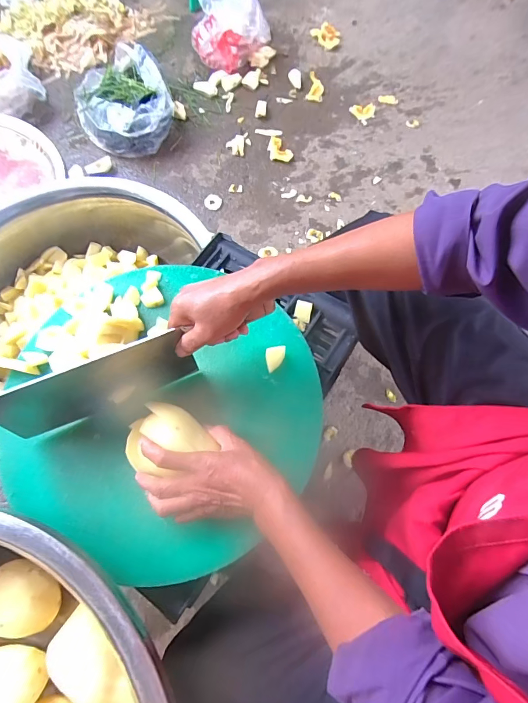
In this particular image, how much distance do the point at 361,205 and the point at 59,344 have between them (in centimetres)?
87.9

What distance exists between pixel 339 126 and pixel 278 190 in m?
0.315

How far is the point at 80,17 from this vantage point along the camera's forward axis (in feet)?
4.303

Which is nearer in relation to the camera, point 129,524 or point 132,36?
point 129,524

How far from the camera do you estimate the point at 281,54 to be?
1277 millimetres

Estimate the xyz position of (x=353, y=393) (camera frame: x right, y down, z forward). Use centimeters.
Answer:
(21.0, 9.9, 86.9)

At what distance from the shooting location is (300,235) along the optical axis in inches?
39.98

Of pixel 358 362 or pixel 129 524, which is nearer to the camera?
pixel 129 524

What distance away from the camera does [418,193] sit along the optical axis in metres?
1.057

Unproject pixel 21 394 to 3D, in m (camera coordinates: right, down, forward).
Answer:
(-0.253, 0.045, 0.388)

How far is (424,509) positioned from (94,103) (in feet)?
4.372

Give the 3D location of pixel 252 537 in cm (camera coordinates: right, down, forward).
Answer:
(-1.4, 21.7, 43.3)

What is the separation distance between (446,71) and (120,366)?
4.789 feet

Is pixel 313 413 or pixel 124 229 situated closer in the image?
pixel 313 413

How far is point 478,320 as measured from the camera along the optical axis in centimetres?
41.4

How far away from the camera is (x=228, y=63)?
3.987ft

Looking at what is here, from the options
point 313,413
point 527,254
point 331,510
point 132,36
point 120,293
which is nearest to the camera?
point 527,254

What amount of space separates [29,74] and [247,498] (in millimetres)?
1507

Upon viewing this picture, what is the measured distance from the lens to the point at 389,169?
1.089 meters

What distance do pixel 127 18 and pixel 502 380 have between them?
5.747 feet

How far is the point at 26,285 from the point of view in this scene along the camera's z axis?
0.780m

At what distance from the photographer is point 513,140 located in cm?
112.2

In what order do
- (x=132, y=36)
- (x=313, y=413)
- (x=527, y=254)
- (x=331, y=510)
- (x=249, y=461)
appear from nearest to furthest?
(x=527, y=254), (x=249, y=461), (x=313, y=413), (x=331, y=510), (x=132, y=36)
